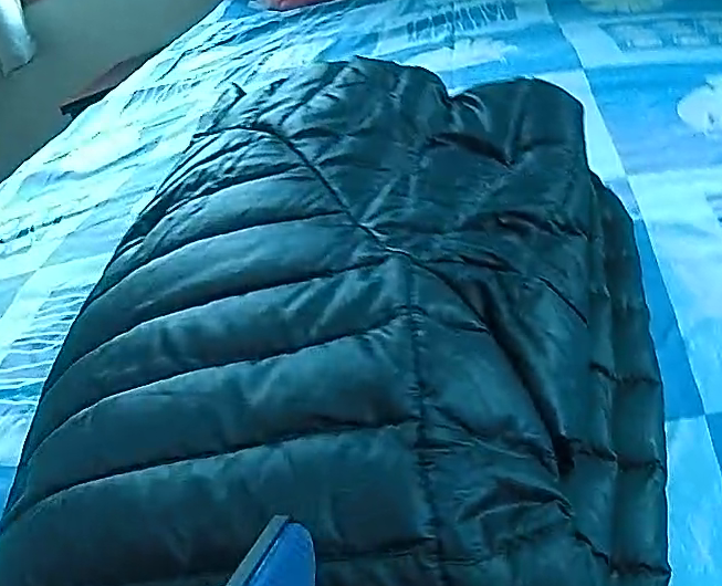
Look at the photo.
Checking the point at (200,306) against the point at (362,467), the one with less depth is the point at (362,467).
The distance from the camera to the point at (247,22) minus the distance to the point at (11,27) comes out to -579 mm.
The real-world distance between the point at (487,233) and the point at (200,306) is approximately 107 mm.
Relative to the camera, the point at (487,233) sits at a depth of 240 mm.
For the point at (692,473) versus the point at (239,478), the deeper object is the point at (692,473).
